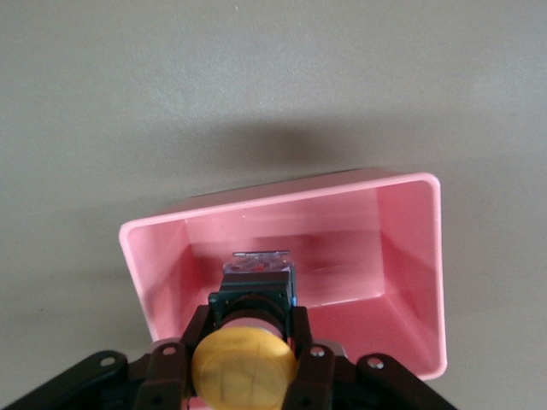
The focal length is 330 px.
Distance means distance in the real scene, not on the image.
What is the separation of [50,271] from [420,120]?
0.878 ft

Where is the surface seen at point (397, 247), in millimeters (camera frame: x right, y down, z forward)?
(74, 25, 201)

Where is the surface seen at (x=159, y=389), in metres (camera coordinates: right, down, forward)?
(-0.032, 0.051, 0.091)

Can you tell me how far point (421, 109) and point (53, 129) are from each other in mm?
230

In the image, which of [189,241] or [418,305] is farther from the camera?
[189,241]

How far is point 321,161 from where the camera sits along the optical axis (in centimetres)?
21.3

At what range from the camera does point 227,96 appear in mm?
202

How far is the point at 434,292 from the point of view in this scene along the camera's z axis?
0.539ft

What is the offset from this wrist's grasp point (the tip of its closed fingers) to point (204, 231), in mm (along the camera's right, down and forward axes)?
(-37, -43, 57)

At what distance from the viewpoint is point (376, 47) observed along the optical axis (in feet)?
0.645

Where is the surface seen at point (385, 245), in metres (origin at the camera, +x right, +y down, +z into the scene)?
(0.073, 0.026, 0.221)

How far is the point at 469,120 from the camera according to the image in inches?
8.21

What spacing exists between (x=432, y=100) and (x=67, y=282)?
0.272m

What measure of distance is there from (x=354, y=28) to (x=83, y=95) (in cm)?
16.8

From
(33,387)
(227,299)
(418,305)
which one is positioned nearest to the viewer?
(227,299)

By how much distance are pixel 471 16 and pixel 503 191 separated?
0.113 m

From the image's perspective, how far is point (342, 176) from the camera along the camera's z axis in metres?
0.194

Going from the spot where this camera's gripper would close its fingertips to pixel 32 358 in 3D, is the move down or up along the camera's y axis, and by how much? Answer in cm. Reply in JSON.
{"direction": "down", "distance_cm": 5.4}

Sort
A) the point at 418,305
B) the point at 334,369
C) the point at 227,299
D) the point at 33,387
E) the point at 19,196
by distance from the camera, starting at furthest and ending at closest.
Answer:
the point at 33,387 → the point at 19,196 → the point at 418,305 → the point at 227,299 → the point at 334,369

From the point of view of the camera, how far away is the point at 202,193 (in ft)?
0.713

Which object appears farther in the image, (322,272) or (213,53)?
(322,272)

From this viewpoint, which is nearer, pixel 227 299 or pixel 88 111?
pixel 227 299

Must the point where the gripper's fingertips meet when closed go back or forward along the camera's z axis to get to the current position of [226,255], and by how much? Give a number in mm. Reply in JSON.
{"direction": "forward", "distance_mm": 63}

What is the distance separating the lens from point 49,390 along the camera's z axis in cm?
9.6

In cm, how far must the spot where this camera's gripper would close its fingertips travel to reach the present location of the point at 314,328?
7.5

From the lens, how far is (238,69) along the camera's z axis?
7.79 inches

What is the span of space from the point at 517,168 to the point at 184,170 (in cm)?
21.9
